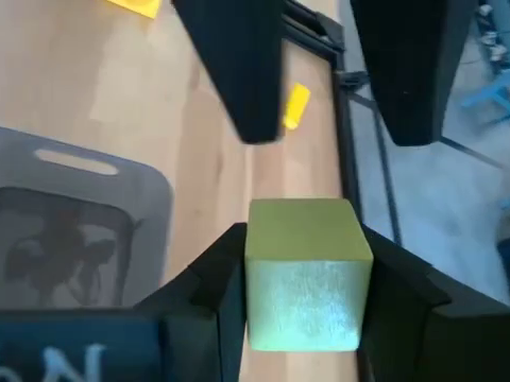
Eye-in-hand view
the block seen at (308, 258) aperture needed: 3.0 centimetres
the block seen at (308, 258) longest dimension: 4.4 centimetres
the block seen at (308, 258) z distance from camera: 8.6 centimetres
